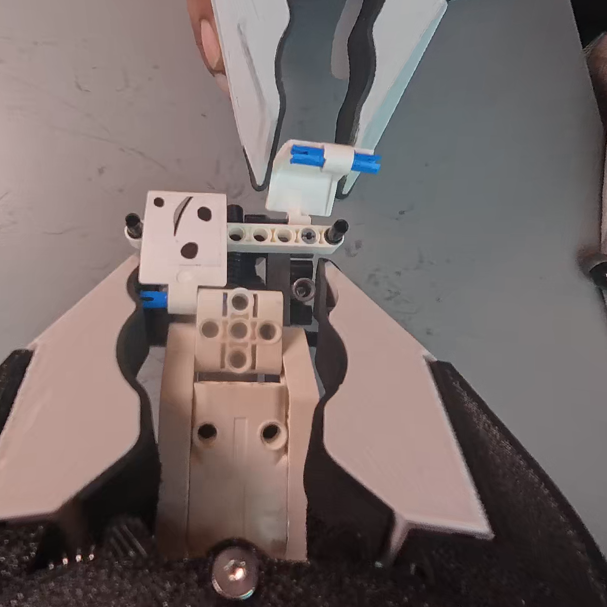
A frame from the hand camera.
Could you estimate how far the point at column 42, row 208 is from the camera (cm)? 17.4 centimeters
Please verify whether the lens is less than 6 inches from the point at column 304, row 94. No
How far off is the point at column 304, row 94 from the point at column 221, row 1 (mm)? 102 millimeters
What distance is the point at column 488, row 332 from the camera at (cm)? 22.5 centimeters
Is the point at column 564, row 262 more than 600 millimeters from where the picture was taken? No
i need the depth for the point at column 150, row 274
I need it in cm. 10.9 centimeters
